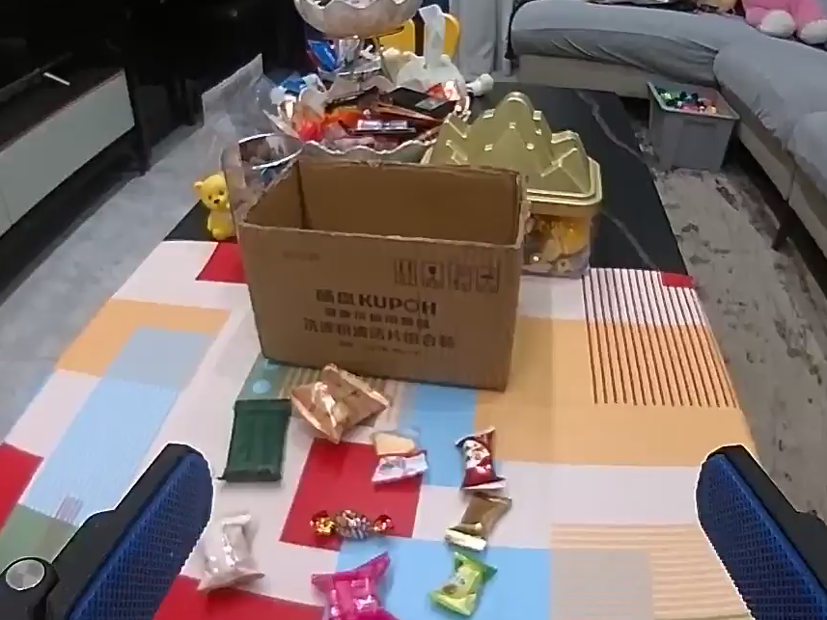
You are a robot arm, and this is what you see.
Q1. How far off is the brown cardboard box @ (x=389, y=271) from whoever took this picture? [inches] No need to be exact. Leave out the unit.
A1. 18

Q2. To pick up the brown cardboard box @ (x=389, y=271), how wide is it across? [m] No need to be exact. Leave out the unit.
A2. 0.23

